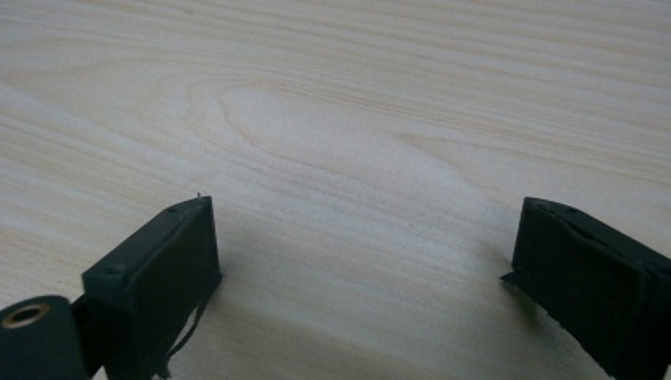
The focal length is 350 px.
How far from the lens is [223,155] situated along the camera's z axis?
0.118m

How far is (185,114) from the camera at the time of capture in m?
0.127

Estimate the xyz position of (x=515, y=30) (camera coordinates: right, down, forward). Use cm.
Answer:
(7.8, -6.9, 14.8)

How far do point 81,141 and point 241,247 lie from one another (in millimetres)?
74

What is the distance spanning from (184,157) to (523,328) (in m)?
0.116

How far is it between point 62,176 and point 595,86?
19.7 cm

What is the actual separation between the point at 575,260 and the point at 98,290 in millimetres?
86

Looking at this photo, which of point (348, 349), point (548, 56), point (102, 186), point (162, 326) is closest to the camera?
point (162, 326)

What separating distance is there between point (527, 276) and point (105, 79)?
0.161 meters

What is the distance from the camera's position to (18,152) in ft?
0.393

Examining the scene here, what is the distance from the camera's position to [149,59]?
0.141m

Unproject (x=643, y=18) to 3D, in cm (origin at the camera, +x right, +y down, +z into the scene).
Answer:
(13.6, -7.6, 15.1)

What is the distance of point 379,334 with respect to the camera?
0.300ft

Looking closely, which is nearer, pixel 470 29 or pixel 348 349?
pixel 348 349

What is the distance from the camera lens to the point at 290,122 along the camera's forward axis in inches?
4.92

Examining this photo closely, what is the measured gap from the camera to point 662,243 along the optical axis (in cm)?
10.3

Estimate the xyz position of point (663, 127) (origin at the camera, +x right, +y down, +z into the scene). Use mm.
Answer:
(118, -22, 123)

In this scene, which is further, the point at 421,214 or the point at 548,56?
the point at 548,56

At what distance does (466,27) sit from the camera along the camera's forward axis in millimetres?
149

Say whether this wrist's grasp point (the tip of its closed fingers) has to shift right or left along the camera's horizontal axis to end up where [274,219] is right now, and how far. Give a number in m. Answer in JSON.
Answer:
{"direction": "left", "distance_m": 0.028}

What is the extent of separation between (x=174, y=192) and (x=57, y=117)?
0.196 ft

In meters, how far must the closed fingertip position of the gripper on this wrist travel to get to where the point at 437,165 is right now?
0.030

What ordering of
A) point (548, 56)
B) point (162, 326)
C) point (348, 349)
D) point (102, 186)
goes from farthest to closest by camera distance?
point (548, 56)
point (102, 186)
point (348, 349)
point (162, 326)

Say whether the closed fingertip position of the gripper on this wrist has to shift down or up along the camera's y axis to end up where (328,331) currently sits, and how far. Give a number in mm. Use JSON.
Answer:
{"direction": "down", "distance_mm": 31}

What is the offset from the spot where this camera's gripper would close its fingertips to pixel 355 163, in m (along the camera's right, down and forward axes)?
(-0.002, -0.015, 0.004)

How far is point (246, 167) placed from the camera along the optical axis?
11.6cm
